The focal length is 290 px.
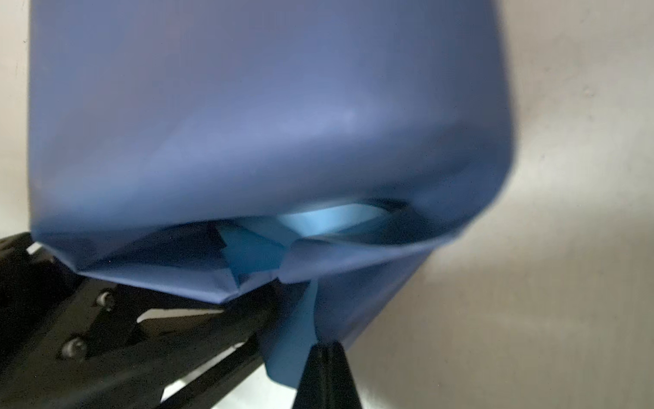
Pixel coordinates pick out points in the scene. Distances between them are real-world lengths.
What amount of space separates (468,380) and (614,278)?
0.165 ft

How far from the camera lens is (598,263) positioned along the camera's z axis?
0.264 feet

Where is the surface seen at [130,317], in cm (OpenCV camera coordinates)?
(-8.1, 4.4, 12.1)

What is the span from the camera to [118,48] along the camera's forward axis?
0.248ft

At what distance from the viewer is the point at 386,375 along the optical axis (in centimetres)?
10.9

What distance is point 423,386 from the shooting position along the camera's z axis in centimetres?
10.3

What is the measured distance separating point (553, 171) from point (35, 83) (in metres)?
0.160

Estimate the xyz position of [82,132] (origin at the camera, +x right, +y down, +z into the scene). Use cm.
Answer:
(-6.8, -1.9, 8.0)

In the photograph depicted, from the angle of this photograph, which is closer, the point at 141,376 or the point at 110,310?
the point at 141,376

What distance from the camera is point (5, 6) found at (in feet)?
1.163

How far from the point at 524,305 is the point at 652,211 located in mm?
39

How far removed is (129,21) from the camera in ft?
0.243

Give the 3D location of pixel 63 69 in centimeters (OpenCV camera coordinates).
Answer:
(-7.7, -3.7, 8.4)

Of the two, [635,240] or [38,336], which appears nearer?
[635,240]

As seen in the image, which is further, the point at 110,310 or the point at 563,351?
the point at 110,310

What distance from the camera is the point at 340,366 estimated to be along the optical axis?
0.085m

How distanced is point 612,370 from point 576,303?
0.057 ft

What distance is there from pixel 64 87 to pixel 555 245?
15.0 cm

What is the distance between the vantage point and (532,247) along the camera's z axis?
0.088 meters

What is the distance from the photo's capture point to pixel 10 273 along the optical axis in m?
0.109

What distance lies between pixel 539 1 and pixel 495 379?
0.111 m
